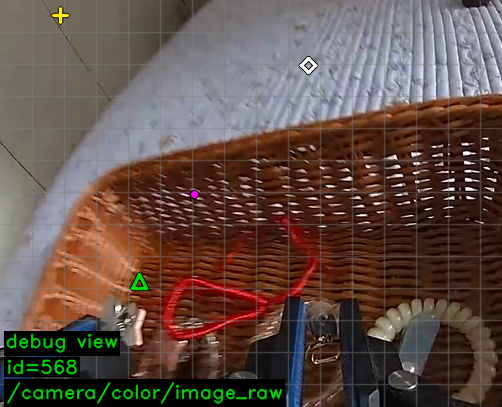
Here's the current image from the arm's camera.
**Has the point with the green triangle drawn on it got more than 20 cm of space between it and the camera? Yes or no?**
Yes

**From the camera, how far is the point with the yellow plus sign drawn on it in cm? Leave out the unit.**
103.7

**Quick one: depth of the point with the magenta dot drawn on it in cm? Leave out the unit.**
22.3

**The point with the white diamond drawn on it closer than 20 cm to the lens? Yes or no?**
No

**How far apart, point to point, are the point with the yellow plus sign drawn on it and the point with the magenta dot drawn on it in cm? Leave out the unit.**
121.2

